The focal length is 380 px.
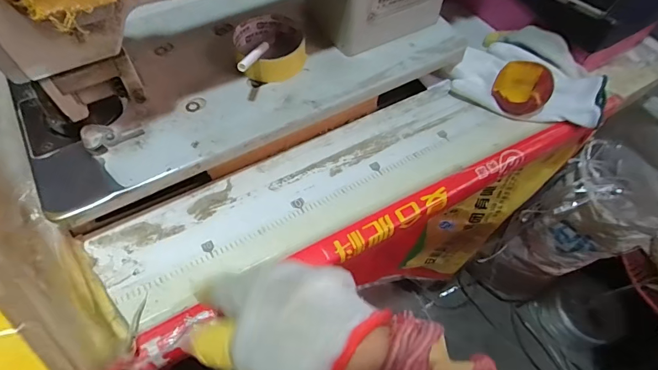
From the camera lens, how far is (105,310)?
330 mm

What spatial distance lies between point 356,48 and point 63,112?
30.6cm

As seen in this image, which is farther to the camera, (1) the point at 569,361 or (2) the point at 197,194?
(1) the point at 569,361

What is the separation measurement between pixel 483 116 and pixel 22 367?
503 mm

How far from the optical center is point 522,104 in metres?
0.462

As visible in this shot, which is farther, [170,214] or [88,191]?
[170,214]

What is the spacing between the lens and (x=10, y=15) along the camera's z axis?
0.255 m

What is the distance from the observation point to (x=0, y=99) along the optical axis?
40.2 centimetres

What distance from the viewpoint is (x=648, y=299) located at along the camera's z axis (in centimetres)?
71.3

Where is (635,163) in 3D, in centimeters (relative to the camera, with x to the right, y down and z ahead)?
(58.4, -4.0, 72.9)

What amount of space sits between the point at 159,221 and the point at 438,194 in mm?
296

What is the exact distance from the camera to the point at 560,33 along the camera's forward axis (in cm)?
50.1

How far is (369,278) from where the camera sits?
2.474ft

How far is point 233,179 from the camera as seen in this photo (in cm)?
42.1

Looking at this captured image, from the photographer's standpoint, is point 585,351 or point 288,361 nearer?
point 288,361

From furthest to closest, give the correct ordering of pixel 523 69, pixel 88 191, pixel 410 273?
pixel 410 273, pixel 523 69, pixel 88 191

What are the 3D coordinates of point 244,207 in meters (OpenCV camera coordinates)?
(-0.089, 0.024, 0.403)

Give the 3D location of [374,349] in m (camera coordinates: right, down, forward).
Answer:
(0.025, 0.088, 0.206)

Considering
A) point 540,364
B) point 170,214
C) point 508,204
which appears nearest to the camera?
point 170,214

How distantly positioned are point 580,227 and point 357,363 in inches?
24.61

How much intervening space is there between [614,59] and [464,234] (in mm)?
365

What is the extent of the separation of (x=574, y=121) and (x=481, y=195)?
0.636 ft

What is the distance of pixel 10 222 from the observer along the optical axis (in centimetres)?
33.6
